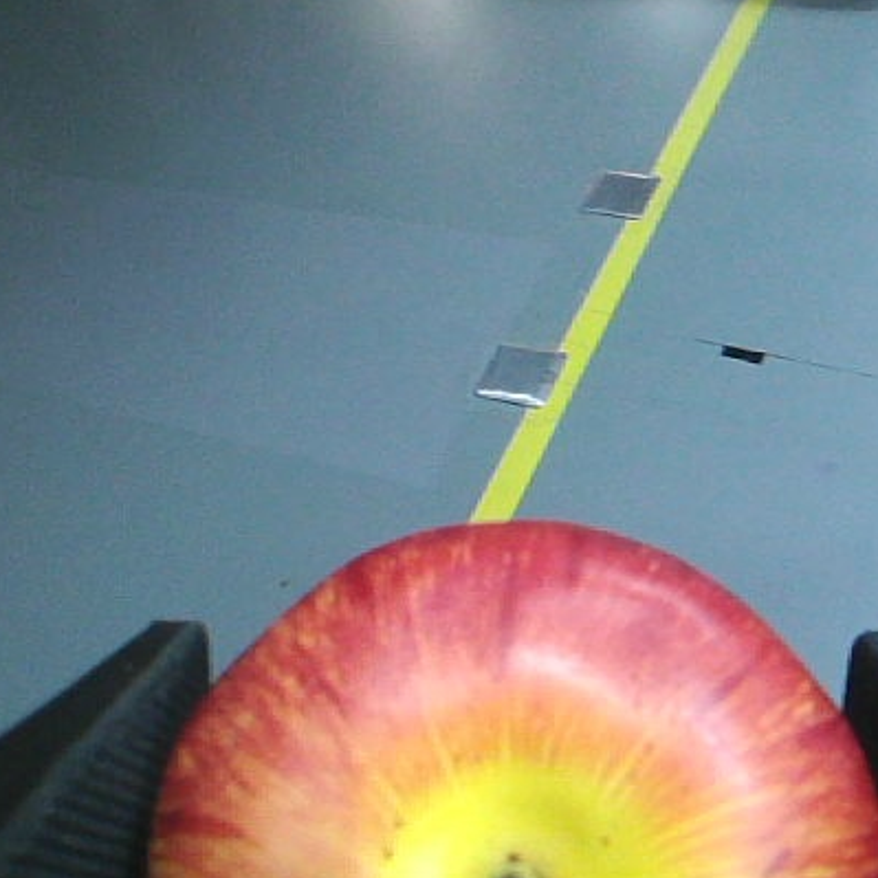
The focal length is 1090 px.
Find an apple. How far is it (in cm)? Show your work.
Location: (520, 760)
Edges: (172, 759), (863, 759)
Apparent span = 863 - 172 = 691 px
Real span ≈ 6.7 cm
Distance from the camera = focal length · real span / apparent span = 1090 · 6.7 / 691 = 10.6 cm
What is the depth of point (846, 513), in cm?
142.3
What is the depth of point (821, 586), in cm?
136.0
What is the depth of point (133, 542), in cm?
160.8
